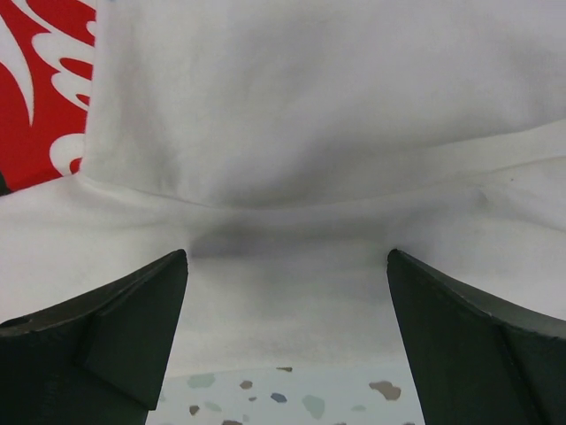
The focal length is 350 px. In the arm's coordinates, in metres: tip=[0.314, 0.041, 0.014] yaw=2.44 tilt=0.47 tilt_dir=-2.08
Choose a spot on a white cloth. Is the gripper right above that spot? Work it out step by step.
White cloth: pixel (287, 141)
Where the gripper would land: (288, 253)
Error right in the picture ≈ 0.001 m
Error up in the picture ≈ 0.050 m
Picture right, in the arm's axes = (cos(yaw), sin(yaw)) = (cos(2.44), sin(2.44)) = (-0.764, 0.645)
Picture up, in the arm's axes = (-sin(yaw), cos(yaw)) = (-0.645, -0.764)
Move = error right * picture right + error up * picture up = 0.001 * (-0.764, 0.645) + 0.050 * (-0.645, -0.764) = (-0.033, -0.038) m
Goal = tip + move = (0.314, 0.041) + (-0.033, -0.038) = (0.281, 0.003) m
Distance to move = sqrt((-0.033)^2 + (-0.038)^2) = 0.050 m
Lined up (within 0.02 m)? 0.050 >= 0.02, so no
